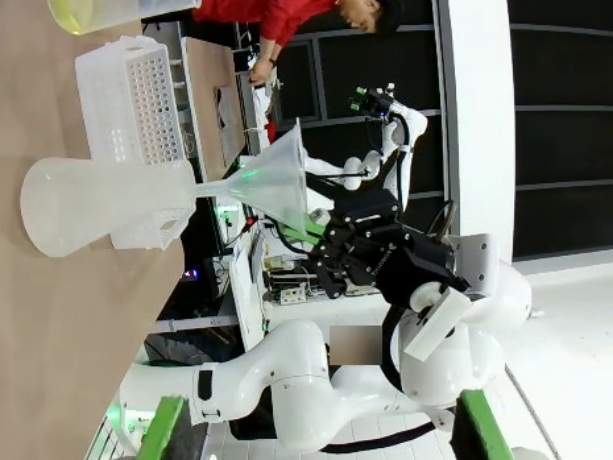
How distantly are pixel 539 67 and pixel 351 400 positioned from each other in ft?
15.232

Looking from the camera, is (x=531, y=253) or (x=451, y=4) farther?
(x=531, y=253)

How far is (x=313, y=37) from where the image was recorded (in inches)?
173.99

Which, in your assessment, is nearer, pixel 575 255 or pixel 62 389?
pixel 62 389

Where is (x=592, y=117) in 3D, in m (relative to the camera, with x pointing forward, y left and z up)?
(4.484, -3.099, 1.291)

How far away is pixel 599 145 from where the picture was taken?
15.087ft

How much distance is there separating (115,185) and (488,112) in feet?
15.021

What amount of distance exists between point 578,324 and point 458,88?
2.524 metres

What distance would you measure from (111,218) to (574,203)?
214.57 inches

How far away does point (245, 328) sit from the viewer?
2.053 metres

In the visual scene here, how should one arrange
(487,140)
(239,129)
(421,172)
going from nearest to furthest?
(239,129) → (487,140) → (421,172)

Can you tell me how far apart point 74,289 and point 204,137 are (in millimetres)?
1389

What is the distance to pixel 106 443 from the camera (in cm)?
72.4

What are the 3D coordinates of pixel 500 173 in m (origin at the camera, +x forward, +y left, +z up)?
(4.612, -1.978, 0.609)

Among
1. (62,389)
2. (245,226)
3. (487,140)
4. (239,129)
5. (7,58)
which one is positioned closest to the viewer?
(7,58)

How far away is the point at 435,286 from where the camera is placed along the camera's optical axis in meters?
0.440

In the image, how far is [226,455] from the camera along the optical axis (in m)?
3.079

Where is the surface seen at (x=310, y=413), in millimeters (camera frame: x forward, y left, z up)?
(742, -5, -299)

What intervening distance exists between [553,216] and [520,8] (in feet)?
7.571

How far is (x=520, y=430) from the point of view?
113.01 inches

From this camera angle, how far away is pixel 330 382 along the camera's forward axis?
2.663ft

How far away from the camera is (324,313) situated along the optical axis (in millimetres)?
4681

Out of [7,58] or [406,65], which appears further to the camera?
[406,65]
